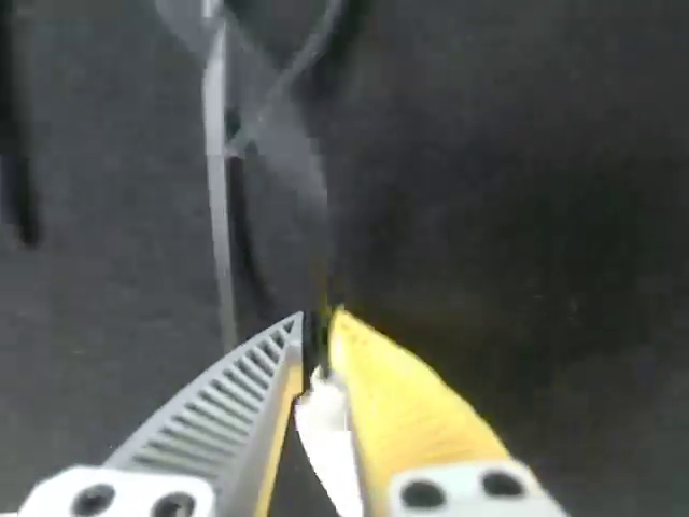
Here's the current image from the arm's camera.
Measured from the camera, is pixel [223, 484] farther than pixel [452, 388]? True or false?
False.

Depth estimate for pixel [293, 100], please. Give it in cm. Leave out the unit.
11.7

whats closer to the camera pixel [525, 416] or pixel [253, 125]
pixel [253, 125]

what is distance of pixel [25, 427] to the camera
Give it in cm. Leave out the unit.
18.6

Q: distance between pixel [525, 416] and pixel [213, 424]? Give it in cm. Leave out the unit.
11.9

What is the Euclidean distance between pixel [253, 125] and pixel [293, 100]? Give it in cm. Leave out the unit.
1.1

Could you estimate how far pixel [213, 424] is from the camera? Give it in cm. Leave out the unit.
8.9

